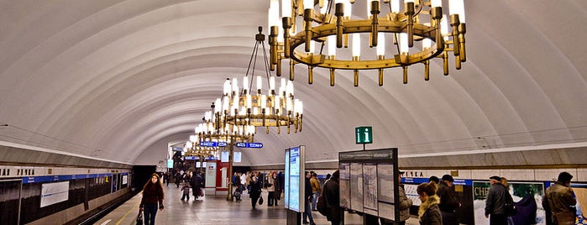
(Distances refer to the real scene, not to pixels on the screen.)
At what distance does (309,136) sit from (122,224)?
12616 millimetres

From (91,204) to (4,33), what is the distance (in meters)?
16.4

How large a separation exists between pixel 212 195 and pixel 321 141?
9.39m

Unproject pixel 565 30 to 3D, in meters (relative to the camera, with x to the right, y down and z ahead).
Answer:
(4.49, -1.35, 7.43)

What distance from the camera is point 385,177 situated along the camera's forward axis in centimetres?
714

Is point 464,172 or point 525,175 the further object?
point 464,172

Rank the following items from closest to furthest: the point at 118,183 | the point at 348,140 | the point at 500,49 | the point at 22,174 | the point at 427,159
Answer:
the point at 500,49, the point at 22,174, the point at 427,159, the point at 348,140, the point at 118,183

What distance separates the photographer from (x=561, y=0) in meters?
6.92

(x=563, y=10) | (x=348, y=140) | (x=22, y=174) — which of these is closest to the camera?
(x=563, y=10)

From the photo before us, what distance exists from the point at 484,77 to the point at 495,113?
111 centimetres

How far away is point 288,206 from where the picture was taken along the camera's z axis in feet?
34.7

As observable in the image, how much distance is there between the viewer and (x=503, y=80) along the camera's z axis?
9742 mm

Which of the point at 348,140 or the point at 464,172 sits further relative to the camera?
the point at 348,140

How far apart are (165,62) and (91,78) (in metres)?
2.64

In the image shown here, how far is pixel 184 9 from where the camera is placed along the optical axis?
9.47 m

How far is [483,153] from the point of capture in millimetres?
11891

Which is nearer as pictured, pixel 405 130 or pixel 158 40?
pixel 158 40

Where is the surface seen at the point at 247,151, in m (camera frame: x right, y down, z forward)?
(-4.42, 3.74, 43.12)

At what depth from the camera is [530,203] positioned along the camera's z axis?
1051 cm

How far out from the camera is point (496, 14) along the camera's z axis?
26.8ft

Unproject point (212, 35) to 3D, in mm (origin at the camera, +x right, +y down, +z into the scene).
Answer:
(-2134, -2034, 11922)

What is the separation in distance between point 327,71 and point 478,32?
6.31 meters

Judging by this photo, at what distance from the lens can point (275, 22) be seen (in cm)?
501
